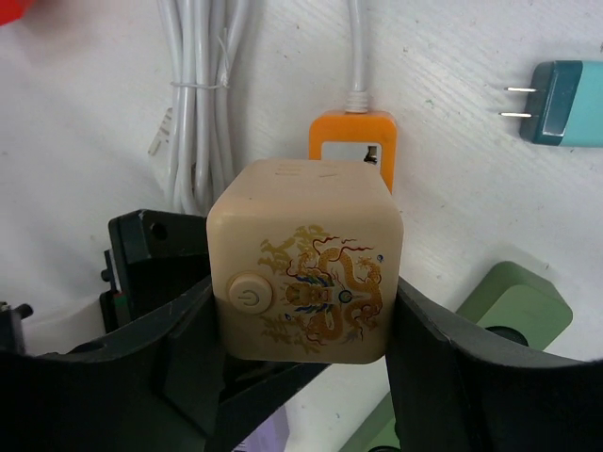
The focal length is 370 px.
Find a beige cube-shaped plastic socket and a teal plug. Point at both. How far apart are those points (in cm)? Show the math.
Beige cube-shaped plastic socket: pixel (304, 233), depth ≈ 10.3 cm
Teal plug: pixel (562, 115), depth ≈ 18.3 cm
Offset in the image plane ≈ 14.1 cm
Depth offset = 18.3 − 10.3 = 8.0 cm
Total distance = √(offset in the image plane² + depth offset²) = √(14.1² + 8.0²) = 16.2 cm
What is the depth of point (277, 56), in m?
0.224
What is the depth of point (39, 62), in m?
0.256
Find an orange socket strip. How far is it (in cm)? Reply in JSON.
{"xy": [337, 126], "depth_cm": 20.4}
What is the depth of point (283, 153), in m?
0.246
